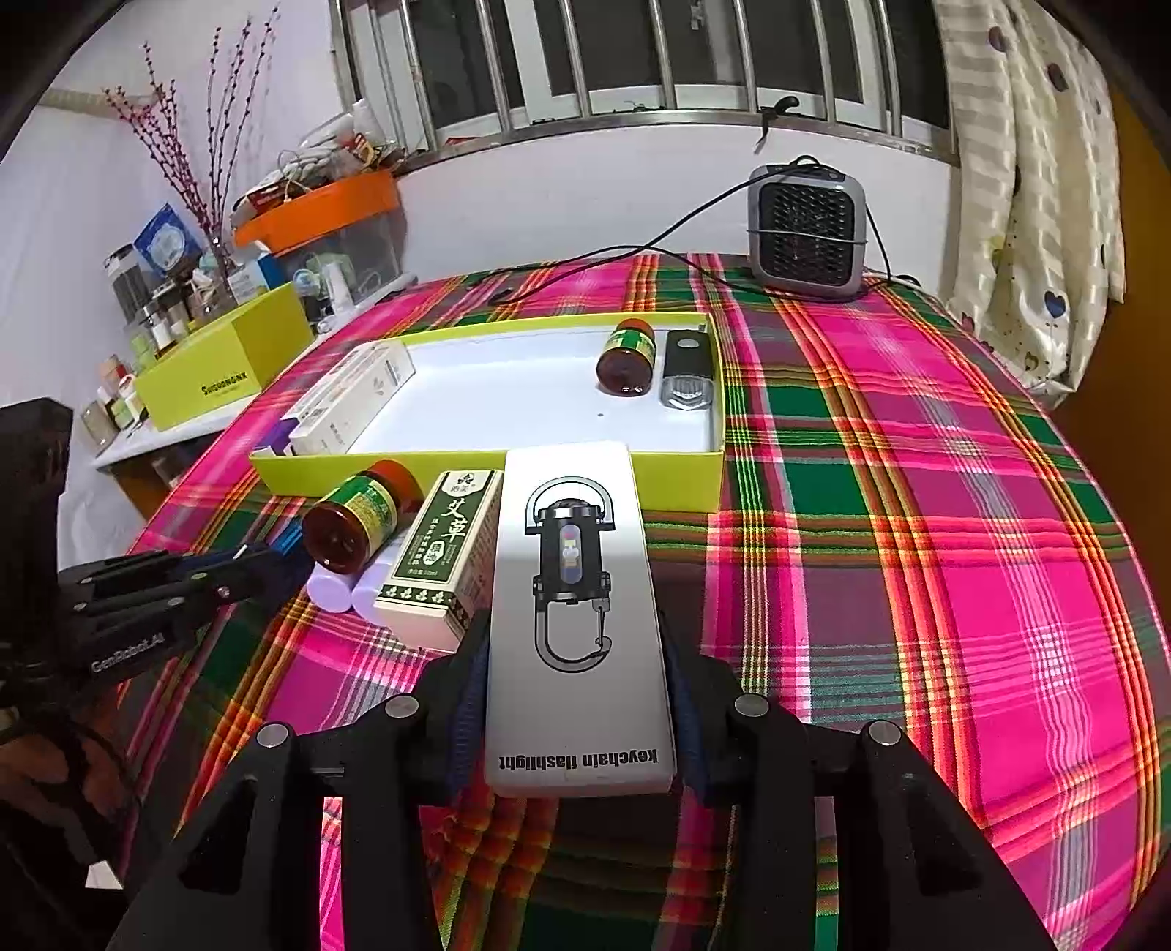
(1) depth of the small grey heater
Answer in millimeters.
Solution: 327 millimetres
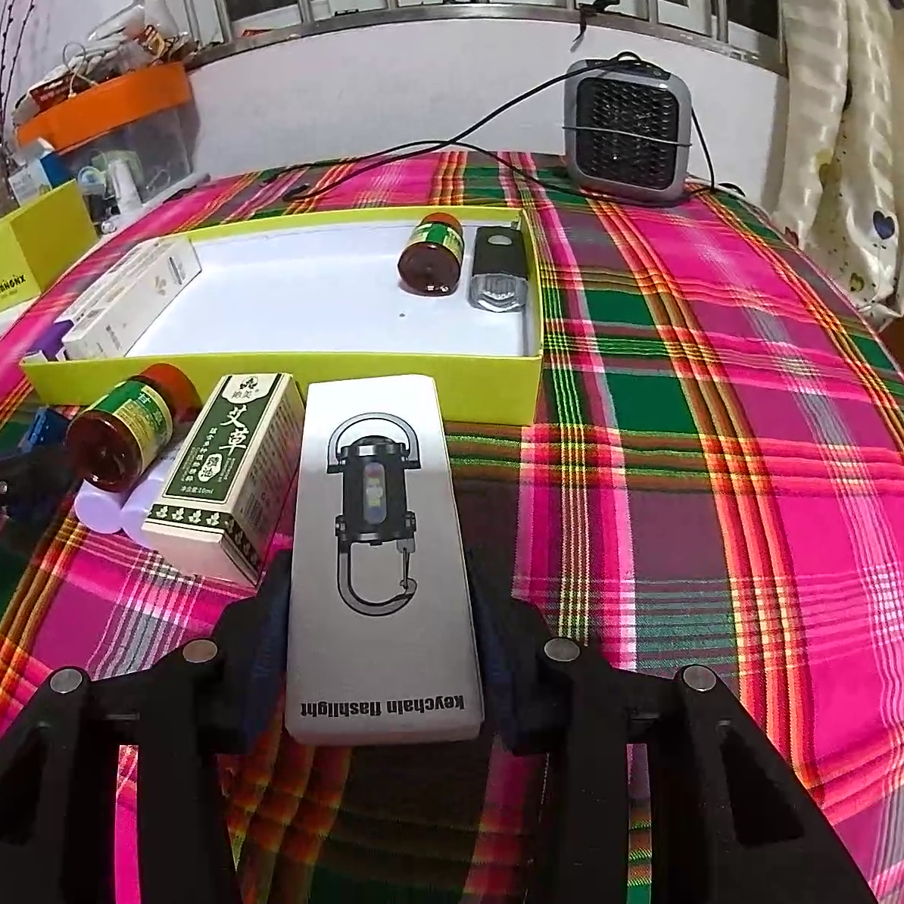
(2) depth of the white box near (383, 656)
Answer in millimeters.
Solution: 93 millimetres
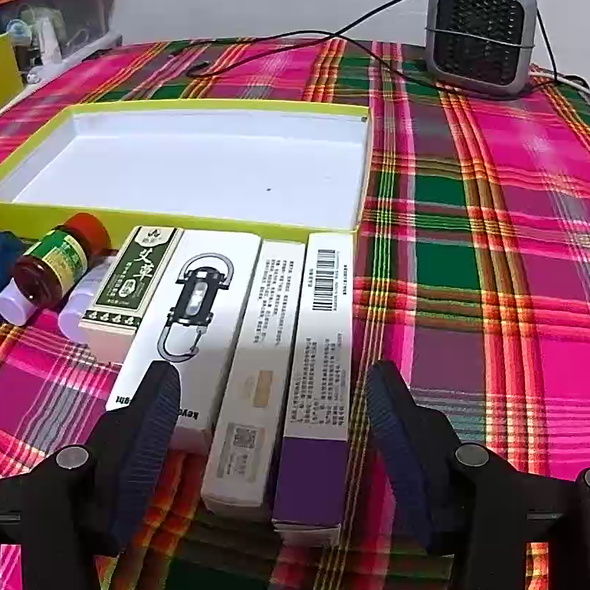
(3) depth of the small grey heater
Answer in millimeters.
Solution: 384 millimetres
